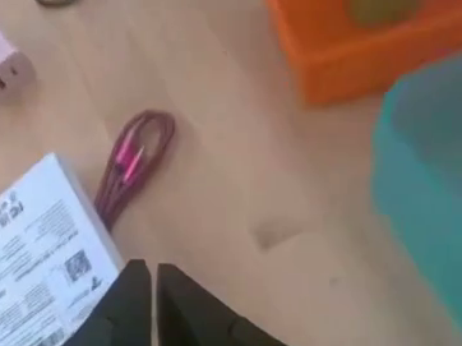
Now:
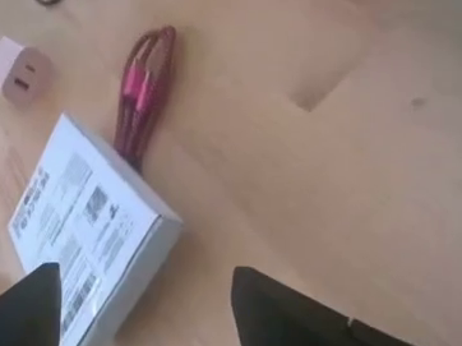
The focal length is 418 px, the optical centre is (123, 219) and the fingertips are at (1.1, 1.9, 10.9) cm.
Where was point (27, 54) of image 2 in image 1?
[16, 58]
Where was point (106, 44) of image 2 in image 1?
[100, 86]
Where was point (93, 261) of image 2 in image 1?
[65, 318]
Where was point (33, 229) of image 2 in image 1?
out of view
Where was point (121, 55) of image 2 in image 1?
[116, 114]
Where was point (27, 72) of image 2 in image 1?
[9, 73]
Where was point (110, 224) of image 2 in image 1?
[89, 292]
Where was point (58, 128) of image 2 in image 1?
[43, 164]
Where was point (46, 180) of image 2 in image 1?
[19, 211]
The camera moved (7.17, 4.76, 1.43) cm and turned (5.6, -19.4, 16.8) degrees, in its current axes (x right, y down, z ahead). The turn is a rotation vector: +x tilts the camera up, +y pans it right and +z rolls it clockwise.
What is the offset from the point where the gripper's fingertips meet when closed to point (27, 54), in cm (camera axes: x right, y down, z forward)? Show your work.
In image 1: (16, 58)
Lens distortion: small
Without the rotation = (16, 58) rotated by (-5.6, 19.4, -16.8) degrees = (126, 124)
Disparity in x = 126 − 27 = 99 px
Pixels from centre = 126 − 123 = 3 px
Depth = (focal length × move right − pixels from centre × move ahead) ÷ disparity = (418 × 7.17 − 3 × 1.43) ÷ 99 = (2997.06 − 4.29) ÷ 99 = 2992.77 ÷ 99 = 30.2 cm
Right of the camera = (x − centre x) × depth ÷ focal length = (27 − 123) × 30.2 ÷ 418 = -6.9 cm
Down from the camera = (y − centre y) × depth ÷ focal length = (54 − 219) × 30.2 ÷ 418 = -11.9 cm
Offset = (right, down, depth) − fingertips = (-6.9, -11.9, 30.2) − (1.1, 1.9, 10.9) = (-8.0, -13.8, 19.3) cm
Between the fingers? no
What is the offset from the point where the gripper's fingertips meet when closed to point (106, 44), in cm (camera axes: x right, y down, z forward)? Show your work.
In image 1: (100, 86)
Lens distortion: small
Without the rotation = (100, 86) rotated by (-5.6, 19.4, -16.8) degrees = (209, 118)
Disparity in x = 209 − 106 = 103 px
Pixels from centre = 209 − 123 = 86 px
Depth = (focal length × move right − pixels from centre × move ahead) ÷ disparity = (418 × 7.17 − 86 × 1.43) ÷ 103 = (2997.06 − 122.98) ÷ 103 = 2874.08 ÷ 103 = 27.9 cm
Right of the camera = (x − centre x) × depth ÷ focal length = (106 − 123) × 27.9 ÷ 418 = -1.1 cm
Down from the camera = (y − centre y) × depth ÷ focal length = (44 − 219) × 27.9 ÷ 418 = -11.7 cm
Offset = (right, down, depth) − fingertips = (-1.1, -11.7, 27.9) − (1.1, 1.9, 10.9) = (-2.2, -13.6, 17.0) cm
Between the fingers? no
